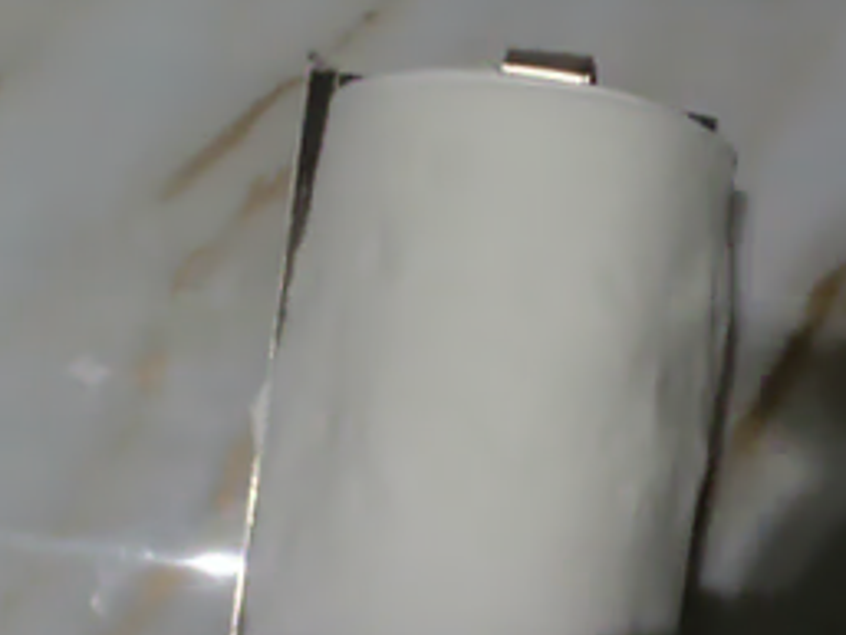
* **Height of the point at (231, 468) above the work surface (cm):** 0
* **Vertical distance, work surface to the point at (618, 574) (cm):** 10
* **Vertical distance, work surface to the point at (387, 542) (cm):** 11
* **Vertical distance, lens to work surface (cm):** 37
